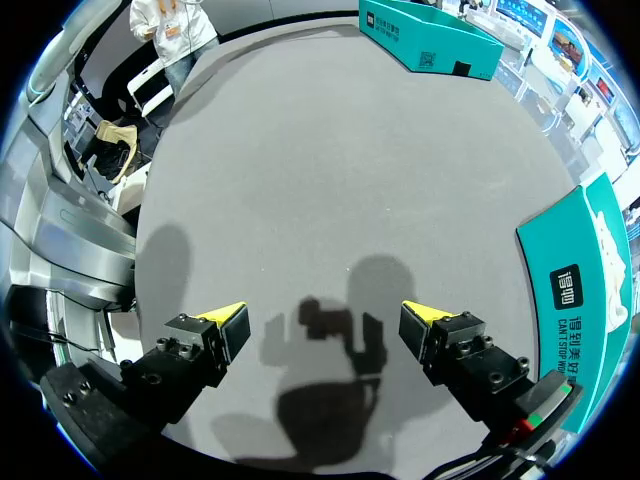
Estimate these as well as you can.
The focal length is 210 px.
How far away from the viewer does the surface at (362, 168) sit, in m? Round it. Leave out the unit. 0.27
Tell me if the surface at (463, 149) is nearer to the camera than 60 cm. yes
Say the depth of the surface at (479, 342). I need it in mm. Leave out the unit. 59
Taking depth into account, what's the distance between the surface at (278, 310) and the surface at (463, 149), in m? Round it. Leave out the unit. 0.36
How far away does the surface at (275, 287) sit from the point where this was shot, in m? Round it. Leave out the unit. 0.23
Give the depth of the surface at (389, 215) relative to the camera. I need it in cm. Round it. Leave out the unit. 25
